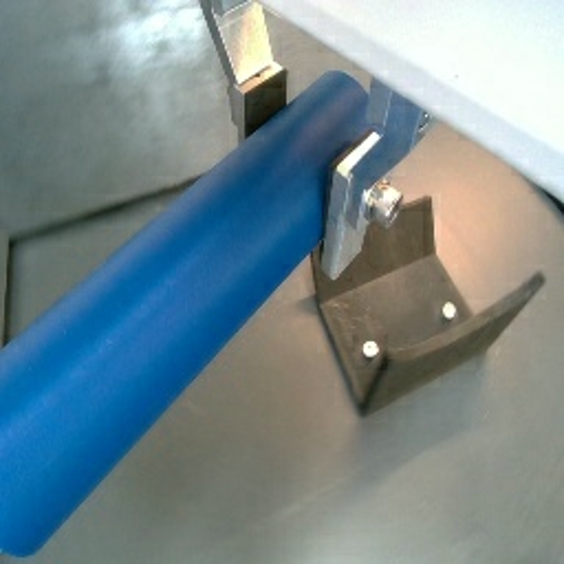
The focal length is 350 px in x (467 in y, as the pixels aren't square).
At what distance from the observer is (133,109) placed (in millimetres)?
331

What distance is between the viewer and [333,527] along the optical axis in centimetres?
22.6

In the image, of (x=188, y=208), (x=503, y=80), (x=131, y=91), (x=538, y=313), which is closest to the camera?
(x=503, y=80)

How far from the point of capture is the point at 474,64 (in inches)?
2.47

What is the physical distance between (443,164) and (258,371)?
0.275 m

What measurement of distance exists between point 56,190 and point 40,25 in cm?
10.7

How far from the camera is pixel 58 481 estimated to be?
0.301 ft

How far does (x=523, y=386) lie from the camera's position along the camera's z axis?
271 millimetres

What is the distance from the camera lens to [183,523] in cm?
22.5

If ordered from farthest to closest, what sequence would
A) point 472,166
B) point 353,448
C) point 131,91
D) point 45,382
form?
point 472,166
point 131,91
point 353,448
point 45,382

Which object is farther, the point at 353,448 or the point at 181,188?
the point at 181,188

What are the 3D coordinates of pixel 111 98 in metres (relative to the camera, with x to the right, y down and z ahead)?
(-0.155, -0.132, 0.324)

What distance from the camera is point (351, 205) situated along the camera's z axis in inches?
4.75

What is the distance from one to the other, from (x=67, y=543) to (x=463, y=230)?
381 millimetres

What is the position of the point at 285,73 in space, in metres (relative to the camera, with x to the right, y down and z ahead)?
(0.004, -0.065, 0.142)

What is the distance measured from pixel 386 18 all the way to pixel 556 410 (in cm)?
29.5

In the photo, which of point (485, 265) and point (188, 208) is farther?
point (485, 265)

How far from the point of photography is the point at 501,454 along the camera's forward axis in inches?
9.76

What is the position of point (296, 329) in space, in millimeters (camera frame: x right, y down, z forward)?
(18, 28, 290)

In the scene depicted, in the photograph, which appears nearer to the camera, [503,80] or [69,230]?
[503,80]

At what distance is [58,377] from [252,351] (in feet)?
0.635

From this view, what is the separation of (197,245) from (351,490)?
18.8cm

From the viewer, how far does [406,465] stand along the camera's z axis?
244mm
